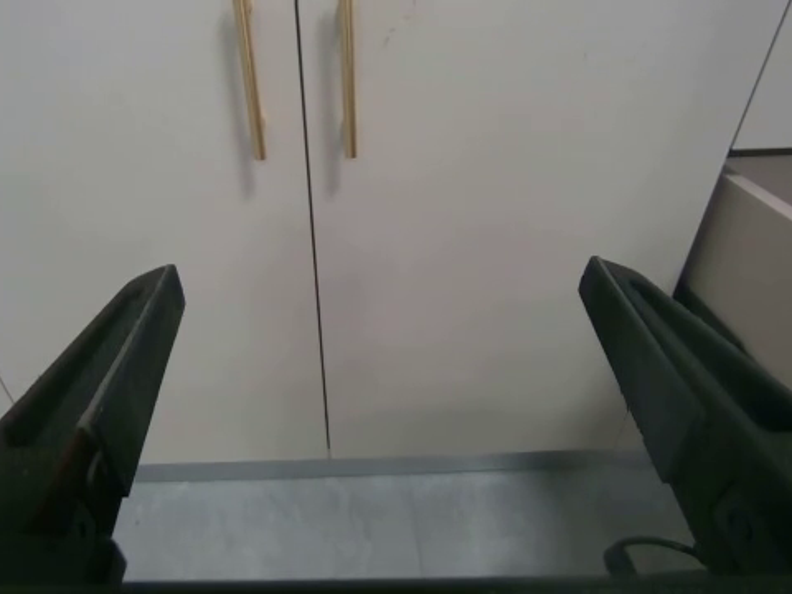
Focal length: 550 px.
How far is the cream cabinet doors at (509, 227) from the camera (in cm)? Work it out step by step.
Physical span: about 41.1 cm
Edges: (315, 227), (695, 227)
Span in pixels = 695 - 315 = 380 px
Depth = focal length * physical span / span in pixels = 550 * 41.1 / 380 = 59.5 cm
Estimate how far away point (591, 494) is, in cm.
88.7
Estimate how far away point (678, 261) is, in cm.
61.3
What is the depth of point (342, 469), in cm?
91.5
